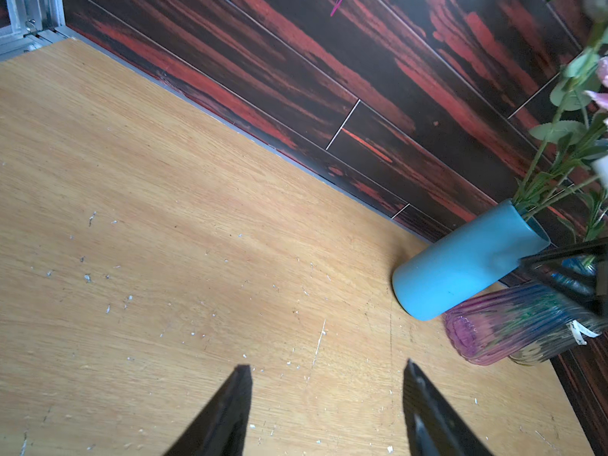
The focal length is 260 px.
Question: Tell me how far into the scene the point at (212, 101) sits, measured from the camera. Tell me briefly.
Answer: Around 0.454 meters.

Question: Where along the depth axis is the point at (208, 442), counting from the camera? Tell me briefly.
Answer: 0.062 meters from the camera.

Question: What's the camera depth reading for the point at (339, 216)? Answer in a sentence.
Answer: It's 0.467 meters away.

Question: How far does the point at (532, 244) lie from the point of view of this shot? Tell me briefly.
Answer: Roughly 0.275 meters from the viewpoint.

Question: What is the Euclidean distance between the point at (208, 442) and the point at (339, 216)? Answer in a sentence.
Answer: I'd say 0.420 meters.

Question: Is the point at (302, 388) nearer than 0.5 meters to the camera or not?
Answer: Yes

